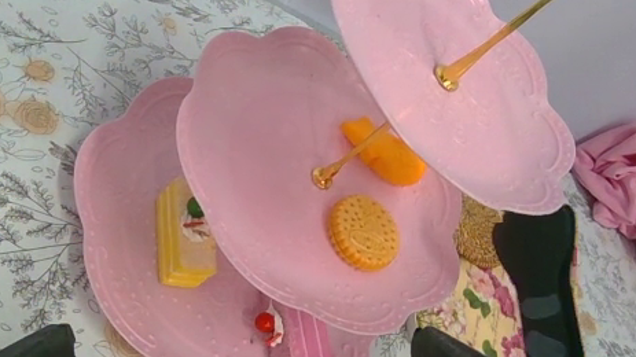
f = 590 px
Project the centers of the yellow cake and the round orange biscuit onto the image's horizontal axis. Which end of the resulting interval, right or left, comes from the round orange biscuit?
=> right
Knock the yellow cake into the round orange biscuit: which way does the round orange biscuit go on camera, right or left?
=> right
